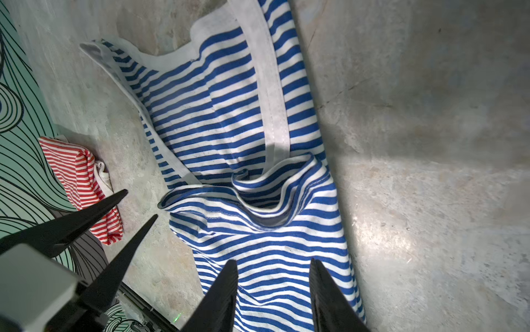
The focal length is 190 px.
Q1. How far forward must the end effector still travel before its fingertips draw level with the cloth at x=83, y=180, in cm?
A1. Roughly 22.9 cm

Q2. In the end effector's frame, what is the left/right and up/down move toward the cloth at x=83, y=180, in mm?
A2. 336 mm left; 89 mm down

